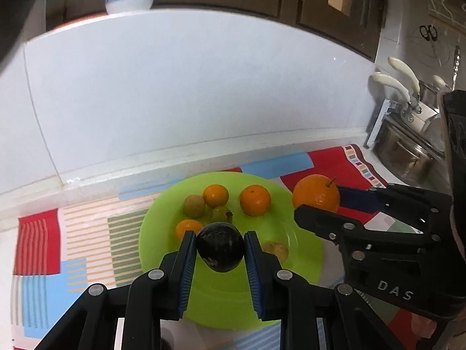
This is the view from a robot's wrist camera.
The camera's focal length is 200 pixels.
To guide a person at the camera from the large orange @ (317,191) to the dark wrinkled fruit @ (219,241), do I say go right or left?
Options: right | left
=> left
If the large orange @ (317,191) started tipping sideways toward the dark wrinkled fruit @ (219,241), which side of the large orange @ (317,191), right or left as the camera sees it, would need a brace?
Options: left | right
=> left
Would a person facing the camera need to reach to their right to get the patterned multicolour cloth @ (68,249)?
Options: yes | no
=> yes
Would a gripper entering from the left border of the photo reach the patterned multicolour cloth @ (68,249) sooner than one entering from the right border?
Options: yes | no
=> yes
